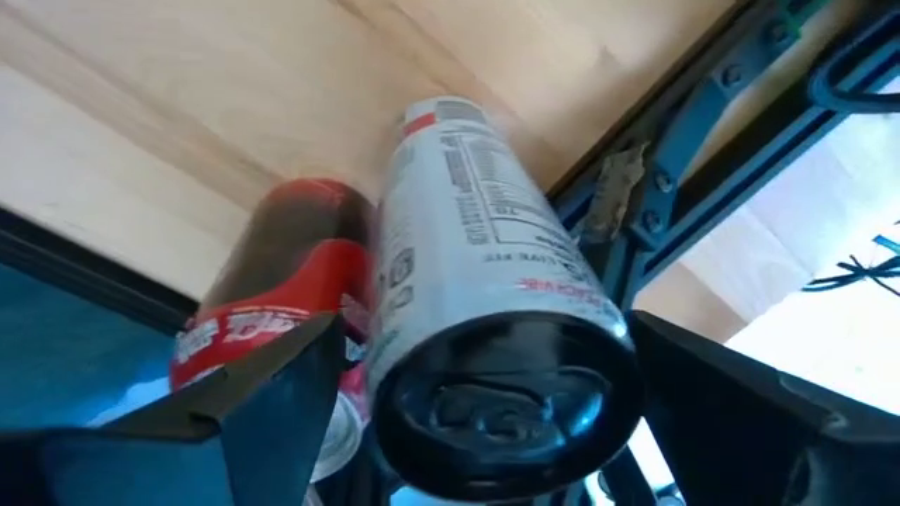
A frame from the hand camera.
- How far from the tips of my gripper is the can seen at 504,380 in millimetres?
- 25 millimetres
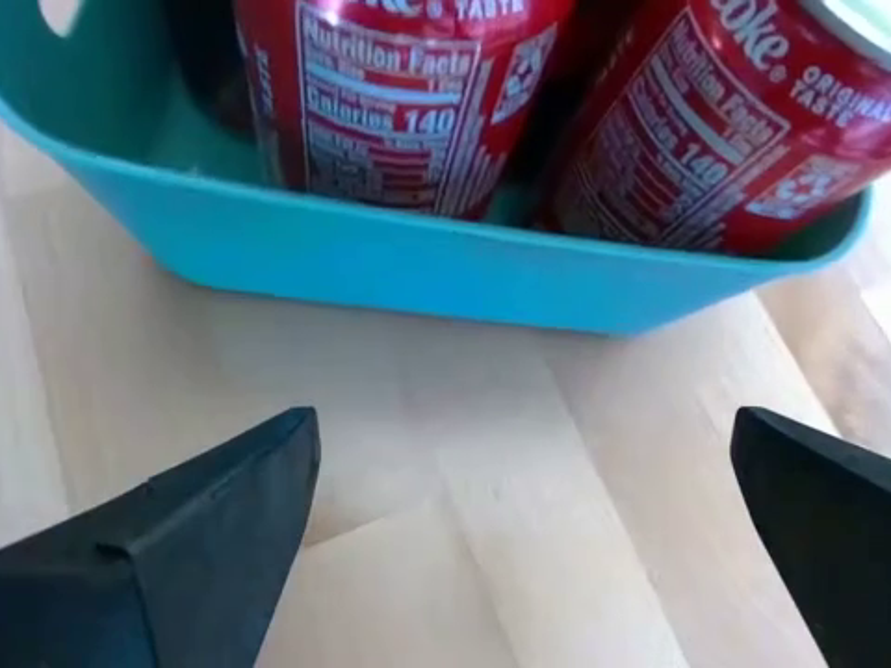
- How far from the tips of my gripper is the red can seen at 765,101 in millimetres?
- 84 millimetres
